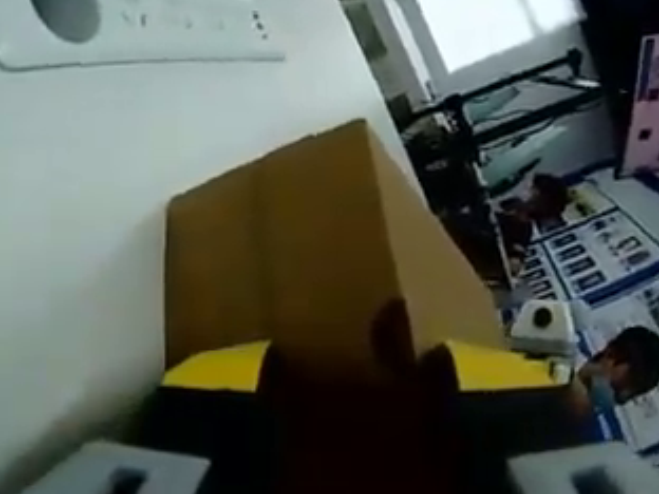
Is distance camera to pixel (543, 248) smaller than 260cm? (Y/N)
N
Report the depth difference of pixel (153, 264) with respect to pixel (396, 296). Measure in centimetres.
6.2cm
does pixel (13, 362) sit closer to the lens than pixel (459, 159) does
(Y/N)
Y
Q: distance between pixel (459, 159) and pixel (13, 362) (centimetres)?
100.7cm
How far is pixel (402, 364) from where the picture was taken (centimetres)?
11.2cm
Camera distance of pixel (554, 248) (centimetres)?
343.0cm
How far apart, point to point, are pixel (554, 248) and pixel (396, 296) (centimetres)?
380.0cm
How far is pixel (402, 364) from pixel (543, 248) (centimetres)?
384.3cm
